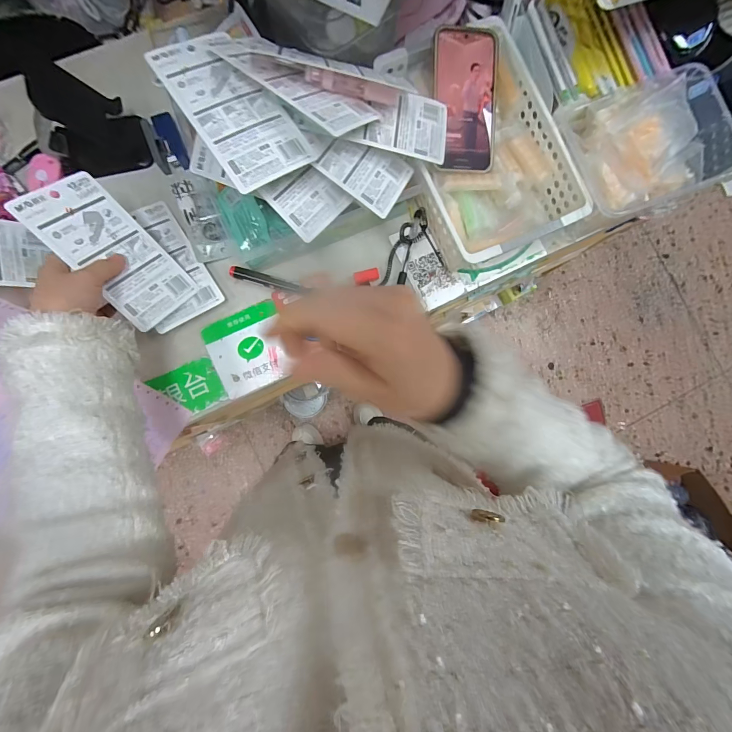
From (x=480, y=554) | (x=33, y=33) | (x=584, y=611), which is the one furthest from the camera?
(x=33, y=33)

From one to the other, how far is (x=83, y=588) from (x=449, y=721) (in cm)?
25.5

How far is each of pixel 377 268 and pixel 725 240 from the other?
1802mm

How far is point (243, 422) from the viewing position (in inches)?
51.73

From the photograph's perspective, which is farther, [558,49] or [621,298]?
[621,298]

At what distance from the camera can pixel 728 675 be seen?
136mm

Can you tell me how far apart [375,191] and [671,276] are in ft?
5.416

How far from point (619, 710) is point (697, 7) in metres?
0.688

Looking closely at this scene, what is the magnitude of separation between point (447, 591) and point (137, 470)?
0.277m

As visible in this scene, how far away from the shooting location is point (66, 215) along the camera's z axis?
36.3 centimetres

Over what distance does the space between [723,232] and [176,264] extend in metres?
2.021

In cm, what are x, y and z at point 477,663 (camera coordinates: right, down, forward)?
(4.8, 12.9, 15.4)

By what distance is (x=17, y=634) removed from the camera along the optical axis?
0.715ft

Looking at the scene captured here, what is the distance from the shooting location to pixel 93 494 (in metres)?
0.283

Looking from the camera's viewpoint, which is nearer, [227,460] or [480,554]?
[480,554]

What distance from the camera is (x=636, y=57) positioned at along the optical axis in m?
0.412

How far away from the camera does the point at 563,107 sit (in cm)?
40.9

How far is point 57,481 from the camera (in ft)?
0.893

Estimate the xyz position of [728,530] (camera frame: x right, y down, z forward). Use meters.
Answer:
(1.052, 0.478, 1.034)

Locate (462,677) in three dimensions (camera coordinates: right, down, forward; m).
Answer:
(0.041, 0.132, 0.152)

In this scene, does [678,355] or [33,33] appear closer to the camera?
[33,33]

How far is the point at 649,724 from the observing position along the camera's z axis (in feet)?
0.421

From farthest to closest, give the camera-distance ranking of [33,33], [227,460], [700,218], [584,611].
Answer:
[700,218] > [227,460] > [33,33] > [584,611]
